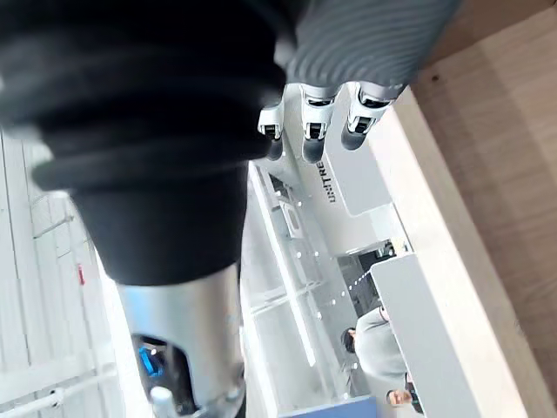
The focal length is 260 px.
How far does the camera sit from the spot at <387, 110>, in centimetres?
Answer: The camera sees the spot at <387, 110> at a depth of 23.4 cm.
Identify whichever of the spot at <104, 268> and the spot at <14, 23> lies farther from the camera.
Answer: Comparing the spot at <104, 268> with the spot at <14, 23>, the object at greater depth is the spot at <104, 268>.
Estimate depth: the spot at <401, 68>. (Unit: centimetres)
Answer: The camera is separated from the spot at <401, 68> by 9.7 cm.
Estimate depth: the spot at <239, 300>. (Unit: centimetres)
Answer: The spot at <239, 300> lies at roughly 7.6 cm from the camera.
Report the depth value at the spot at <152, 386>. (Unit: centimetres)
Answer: In camera coordinates, the spot at <152, 386> has a depth of 7.0 cm.
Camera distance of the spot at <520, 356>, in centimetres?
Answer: The z-distance from the camera to the spot at <520, 356> is 19.3 cm.
